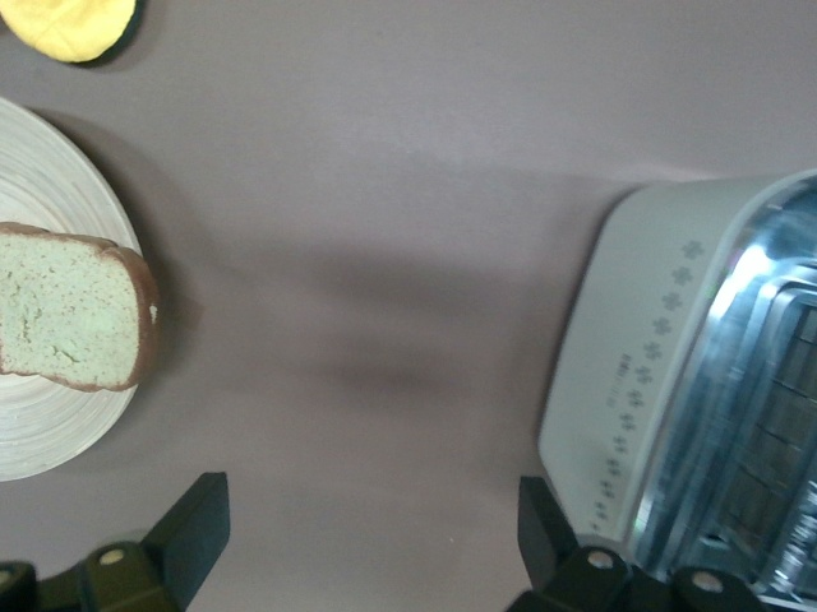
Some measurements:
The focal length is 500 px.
> If the camera pans steadily, which direction, right or left, keeps the toaster at 652,381 in view the longest?
right
> To bring the bread at 72,306 within the gripper's grasp, should the gripper travel toward the camera image's left side?
yes
> In the camera's view, shifting the gripper which way, right or left, would widen the sideways gap to the toaster at 652,381?
left
> Is the plate at 45,421 neither left of the centre nor in the exact middle of the photo?
no
> If the bread at 72,306 and the toaster at 652,381 were slid sideways until both sat on one line of sight from the camera, which would block the view of the other, the toaster at 652,381 or the bread at 72,306?
the toaster
